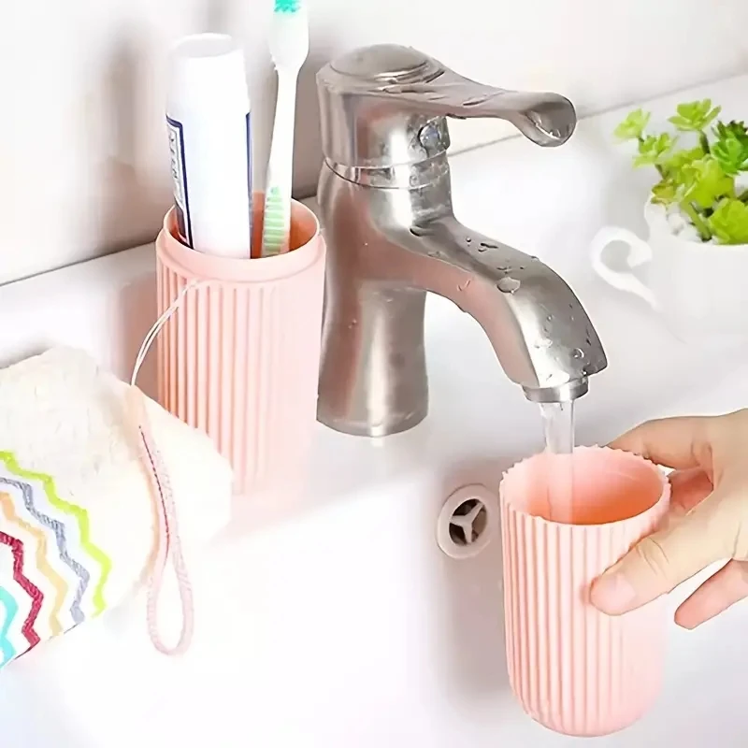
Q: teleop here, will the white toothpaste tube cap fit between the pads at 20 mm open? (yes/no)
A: no
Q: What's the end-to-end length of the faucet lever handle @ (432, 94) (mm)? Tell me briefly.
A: close to 107 mm
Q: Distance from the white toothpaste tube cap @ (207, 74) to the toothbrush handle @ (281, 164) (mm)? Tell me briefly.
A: approx 64 mm
